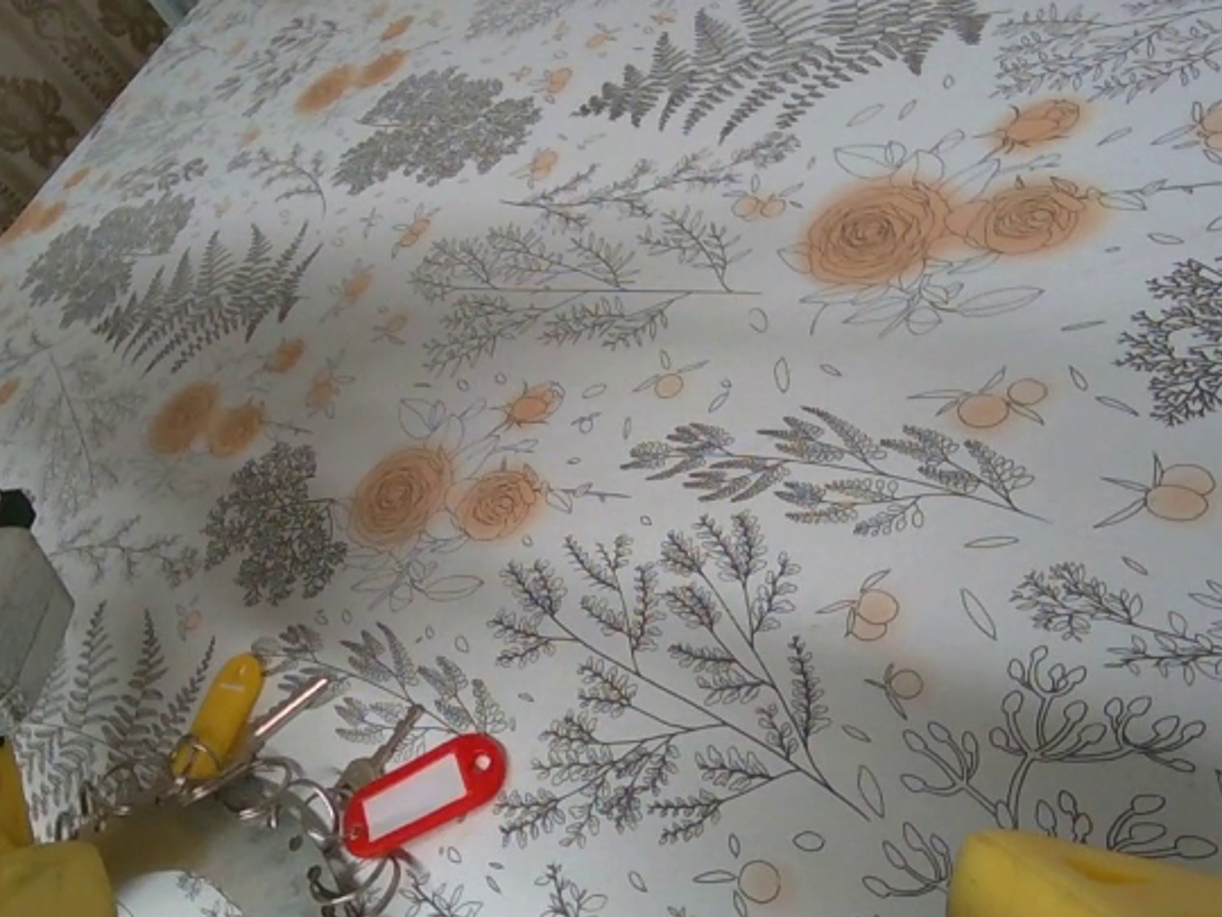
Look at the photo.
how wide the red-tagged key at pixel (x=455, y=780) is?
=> The physical width of the red-tagged key at pixel (x=455, y=780) comes out to 19 millimetres.
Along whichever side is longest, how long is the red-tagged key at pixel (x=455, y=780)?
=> The maximum extent of the red-tagged key at pixel (x=455, y=780) is roughly 51 millimetres.
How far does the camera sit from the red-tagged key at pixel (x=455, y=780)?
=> The distance between the camera and the red-tagged key at pixel (x=455, y=780) comes out to 237 millimetres.
